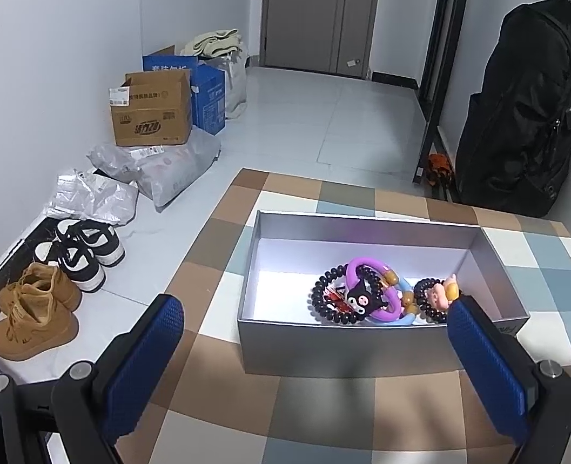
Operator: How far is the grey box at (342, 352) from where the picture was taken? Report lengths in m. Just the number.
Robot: 0.181
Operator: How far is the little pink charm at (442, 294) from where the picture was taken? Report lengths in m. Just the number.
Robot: 0.234
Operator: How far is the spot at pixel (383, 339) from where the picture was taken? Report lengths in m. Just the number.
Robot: 0.172
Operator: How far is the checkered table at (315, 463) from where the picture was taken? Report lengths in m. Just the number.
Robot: 0.160
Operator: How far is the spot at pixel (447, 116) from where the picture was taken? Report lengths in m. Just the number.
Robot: 1.262
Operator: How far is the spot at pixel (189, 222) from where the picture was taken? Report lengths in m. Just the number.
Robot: 0.963
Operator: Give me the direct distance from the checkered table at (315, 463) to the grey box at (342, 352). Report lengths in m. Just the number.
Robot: 0.071
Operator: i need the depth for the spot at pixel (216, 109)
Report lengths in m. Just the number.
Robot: 1.329
